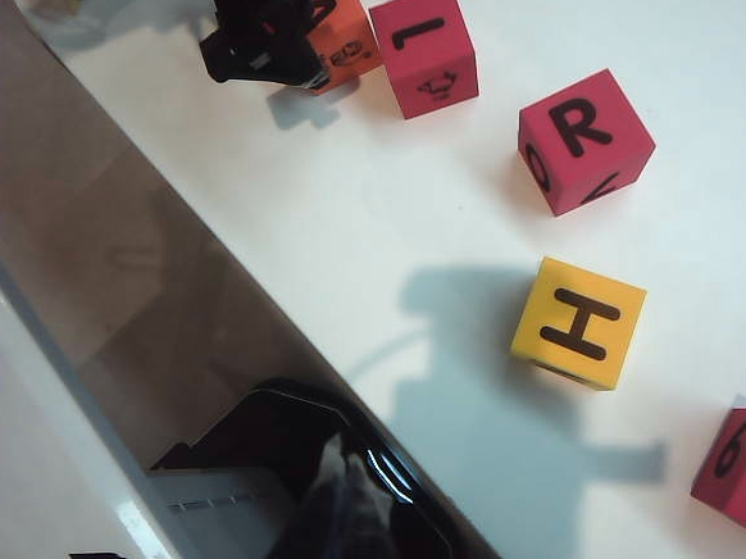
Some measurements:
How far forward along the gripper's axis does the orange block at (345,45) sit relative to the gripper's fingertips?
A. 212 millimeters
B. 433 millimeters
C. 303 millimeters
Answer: C.
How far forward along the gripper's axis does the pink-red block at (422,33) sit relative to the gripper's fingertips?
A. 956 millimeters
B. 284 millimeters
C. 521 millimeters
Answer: B.
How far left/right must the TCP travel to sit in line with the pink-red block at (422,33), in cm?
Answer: 1.6 centimeters to the right
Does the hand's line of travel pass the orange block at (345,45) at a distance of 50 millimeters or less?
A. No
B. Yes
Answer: B.
